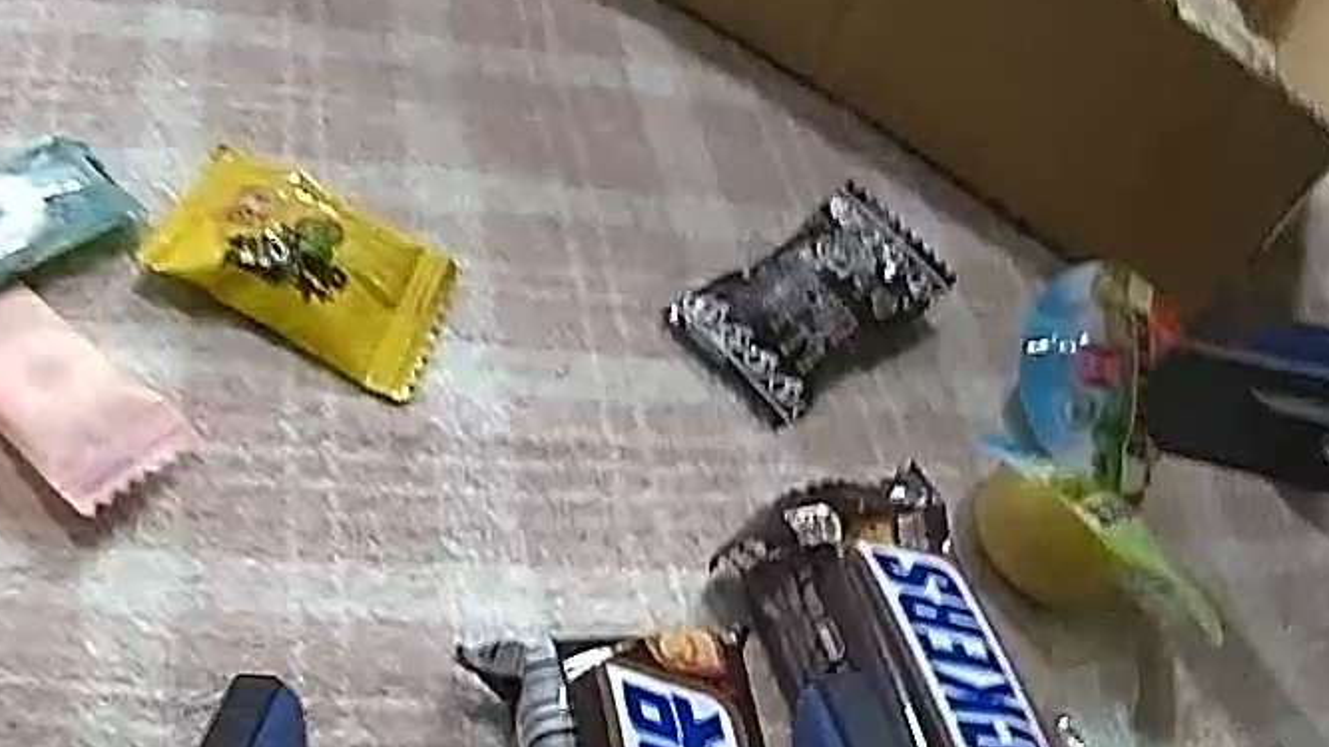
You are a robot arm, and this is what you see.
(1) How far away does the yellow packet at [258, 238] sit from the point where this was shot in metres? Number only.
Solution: 0.181
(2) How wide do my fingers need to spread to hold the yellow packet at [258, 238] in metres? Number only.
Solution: 0.023
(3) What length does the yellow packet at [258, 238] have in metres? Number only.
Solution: 0.046
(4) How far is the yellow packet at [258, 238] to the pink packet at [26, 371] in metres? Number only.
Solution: 0.041
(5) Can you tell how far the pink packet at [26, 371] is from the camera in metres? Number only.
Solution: 0.162
